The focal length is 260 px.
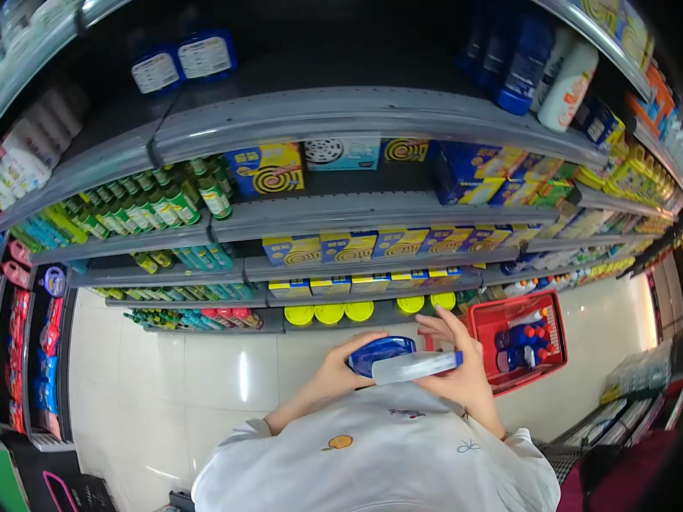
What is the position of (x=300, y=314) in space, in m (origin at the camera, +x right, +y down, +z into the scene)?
(-0.188, 0.270, 1.176)

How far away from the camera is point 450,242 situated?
2.225ft

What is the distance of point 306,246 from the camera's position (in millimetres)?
633

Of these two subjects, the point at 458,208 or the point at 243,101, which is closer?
the point at 243,101

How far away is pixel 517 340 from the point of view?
82.0 centimetres

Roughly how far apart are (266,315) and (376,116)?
1.136 meters

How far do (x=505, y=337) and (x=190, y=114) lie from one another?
1.171m

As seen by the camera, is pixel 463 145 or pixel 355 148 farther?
pixel 355 148

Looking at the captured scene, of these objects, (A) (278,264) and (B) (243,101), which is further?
(A) (278,264)

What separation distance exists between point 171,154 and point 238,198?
0.228m

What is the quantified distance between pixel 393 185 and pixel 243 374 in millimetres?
3724

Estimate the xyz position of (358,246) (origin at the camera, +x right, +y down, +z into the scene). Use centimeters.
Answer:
(4.1, -2.3, 64.2)

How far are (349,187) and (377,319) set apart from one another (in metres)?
0.935

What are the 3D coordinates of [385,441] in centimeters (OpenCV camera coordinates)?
(5.3, 19.9, 22.7)

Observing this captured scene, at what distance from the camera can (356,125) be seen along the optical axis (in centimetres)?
30.9

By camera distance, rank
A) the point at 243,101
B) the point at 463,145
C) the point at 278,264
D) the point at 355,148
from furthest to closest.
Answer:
the point at 278,264, the point at 355,148, the point at 463,145, the point at 243,101

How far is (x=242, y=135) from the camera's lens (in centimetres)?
29.1

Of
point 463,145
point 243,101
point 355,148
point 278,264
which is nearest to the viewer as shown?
point 243,101

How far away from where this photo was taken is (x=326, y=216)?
0.529 metres

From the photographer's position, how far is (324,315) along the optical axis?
117.9cm

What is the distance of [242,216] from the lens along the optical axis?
496mm

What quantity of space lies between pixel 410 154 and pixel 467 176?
0.164 meters

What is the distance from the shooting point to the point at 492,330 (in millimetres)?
926
